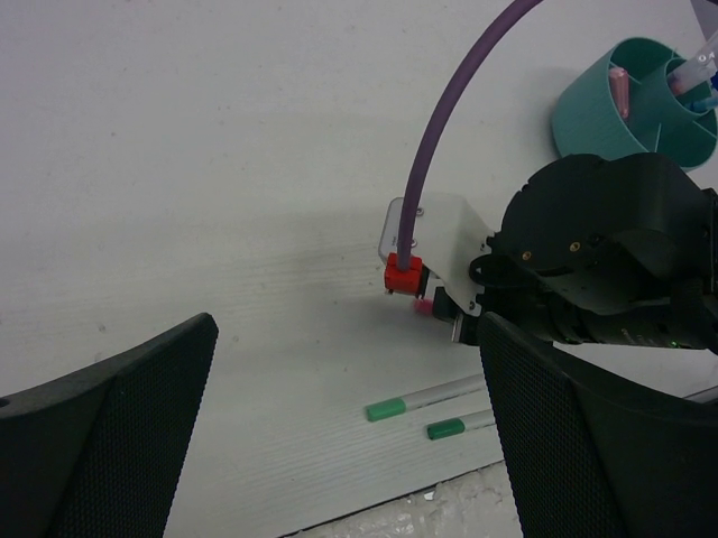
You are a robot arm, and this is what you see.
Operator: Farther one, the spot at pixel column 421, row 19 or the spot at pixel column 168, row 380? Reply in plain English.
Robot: The spot at pixel column 421, row 19 is the farther one.
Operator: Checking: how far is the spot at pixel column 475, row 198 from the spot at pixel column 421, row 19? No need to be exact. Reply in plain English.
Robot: Estimated: 21 centimetres.
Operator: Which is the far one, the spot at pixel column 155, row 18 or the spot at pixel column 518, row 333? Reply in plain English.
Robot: The farther one is the spot at pixel column 155, row 18.
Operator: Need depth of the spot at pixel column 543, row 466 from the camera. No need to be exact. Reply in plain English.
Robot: Close to 10 centimetres.
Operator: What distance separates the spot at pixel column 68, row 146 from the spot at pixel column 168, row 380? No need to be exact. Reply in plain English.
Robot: I'd say 31 centimetres.
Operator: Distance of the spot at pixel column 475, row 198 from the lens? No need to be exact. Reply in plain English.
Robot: About 44 centimetres from the camera.
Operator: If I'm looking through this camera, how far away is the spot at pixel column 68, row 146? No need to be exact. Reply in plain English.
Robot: Its depth is about 33 centimetres.
